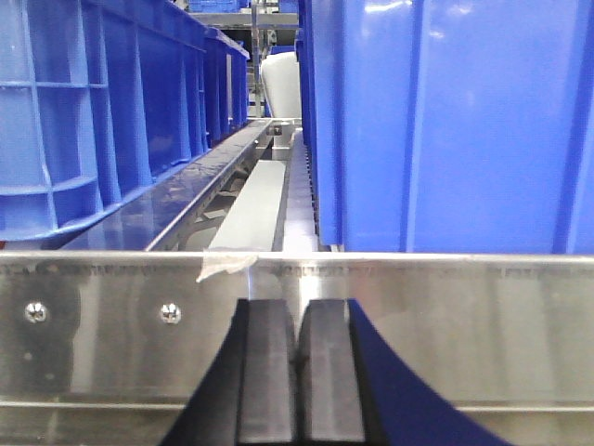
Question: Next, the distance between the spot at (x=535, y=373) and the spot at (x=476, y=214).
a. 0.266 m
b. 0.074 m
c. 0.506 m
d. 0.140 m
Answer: b. 0.074 m

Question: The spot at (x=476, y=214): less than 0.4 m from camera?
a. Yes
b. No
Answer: a. Yes

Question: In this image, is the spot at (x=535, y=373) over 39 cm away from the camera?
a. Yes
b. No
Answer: b. No

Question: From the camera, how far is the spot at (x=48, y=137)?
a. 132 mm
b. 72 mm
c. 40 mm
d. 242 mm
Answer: d. 242 mm

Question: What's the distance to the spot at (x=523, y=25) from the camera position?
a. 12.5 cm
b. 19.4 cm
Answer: b. 19.4 cm

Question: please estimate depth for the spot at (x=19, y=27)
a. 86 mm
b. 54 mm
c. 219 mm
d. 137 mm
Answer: c. 219 mm

